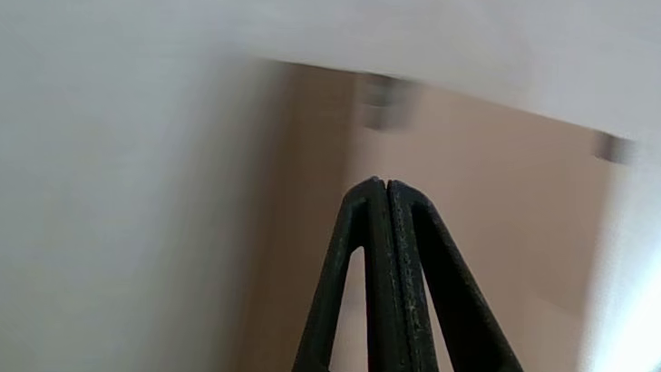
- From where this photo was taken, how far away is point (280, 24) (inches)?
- About 20.4 inches.
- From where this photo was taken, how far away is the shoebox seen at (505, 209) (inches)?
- About 19.5 inches.
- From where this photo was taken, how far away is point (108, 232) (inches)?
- About 18.2 inches.
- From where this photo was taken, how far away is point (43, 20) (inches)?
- About 16.2 inches.
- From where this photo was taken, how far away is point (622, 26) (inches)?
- About 33.2 inches.
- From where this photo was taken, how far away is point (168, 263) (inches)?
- About 19.5 inches.
